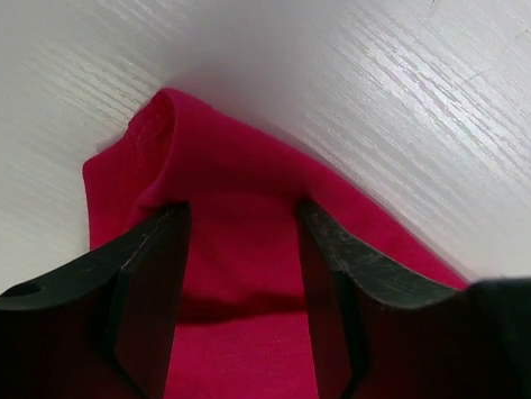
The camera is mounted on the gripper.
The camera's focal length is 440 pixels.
Operator: Is the gap between the fingertips and the red cloth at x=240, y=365 smaller than 30 millimetres? Yes or no?
Robot: No
